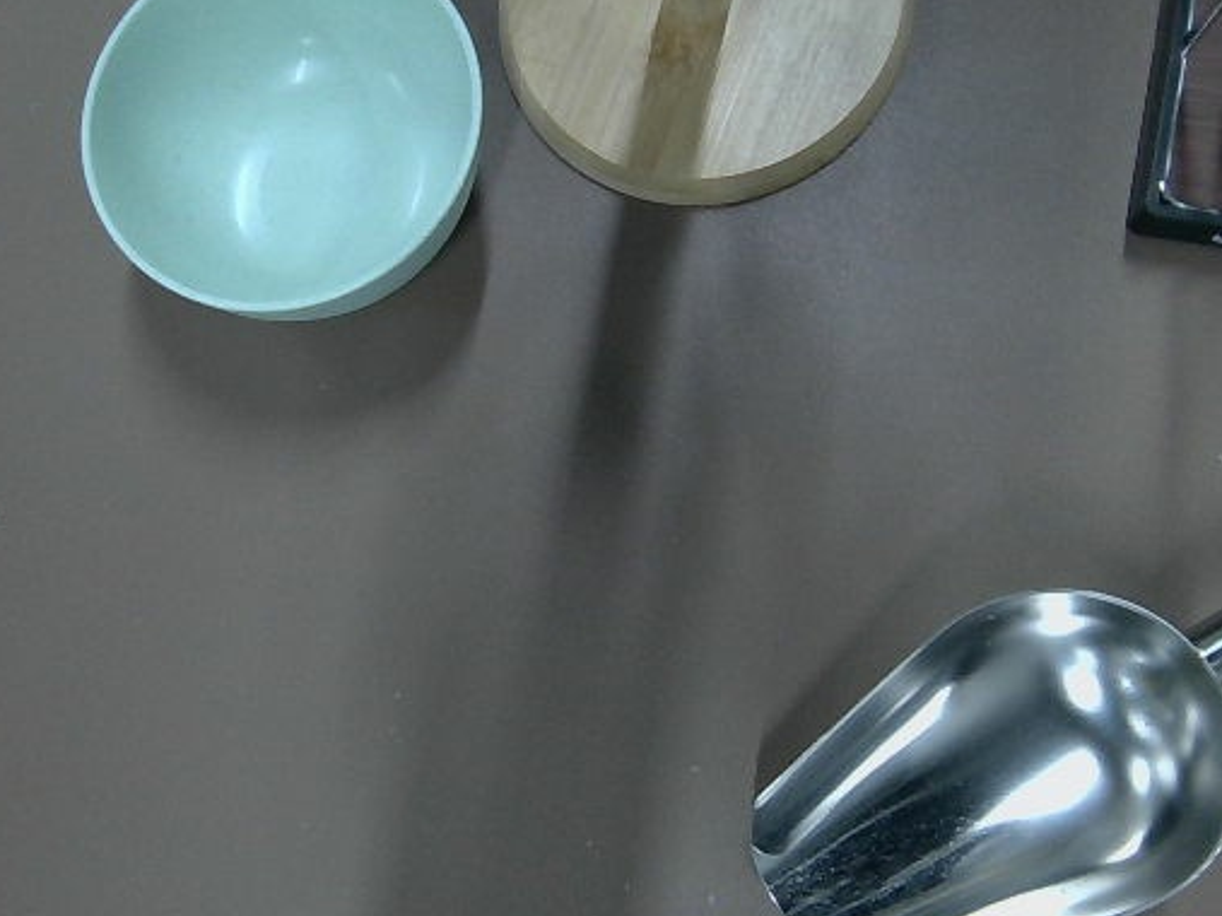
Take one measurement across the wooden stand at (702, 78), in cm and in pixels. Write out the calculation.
Real size: about 13.7 cm
Edges: (509, 78), (893, 78)
Size in the image = 893 - 509 = 384 px
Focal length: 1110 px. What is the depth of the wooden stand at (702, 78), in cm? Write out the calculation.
Depth = focal length * real size / size in the image = 1110 * 13.7 / 384 = 39.6 cm
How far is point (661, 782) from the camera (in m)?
0.375
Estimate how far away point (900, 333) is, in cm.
38.8
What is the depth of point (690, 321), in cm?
39.7
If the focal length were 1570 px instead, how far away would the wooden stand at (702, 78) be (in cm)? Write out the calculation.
Depth = focal length * real size / size in the image = 1570 * 13.7 / 384 = 56.0 cm
